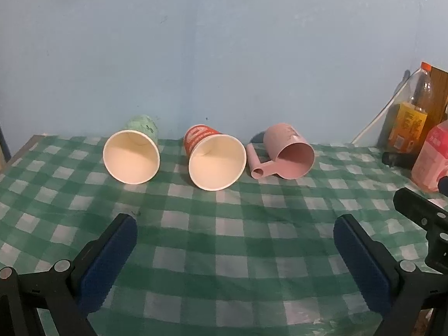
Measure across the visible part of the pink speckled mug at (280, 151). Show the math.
True size ≈ 10.1 cm
Opposite edges: (276, 124), (284, 178)
Size in pixels = √((284 − 276)² + (178 − 124)²) = 55 px
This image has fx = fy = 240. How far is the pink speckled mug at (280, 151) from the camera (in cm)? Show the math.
Distance = focal length × true size ÷ size in pixels = 240 × 10.1 ÷ 55 = 44.1 cm
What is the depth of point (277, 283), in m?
0.225
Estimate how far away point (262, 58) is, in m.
0.434
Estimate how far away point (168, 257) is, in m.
0.237
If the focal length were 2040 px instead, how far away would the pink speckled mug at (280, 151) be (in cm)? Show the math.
Distance = focal length × true size ÷ size in pixels = 2040 × 10.1 ÷ 55 = 374.6 cm
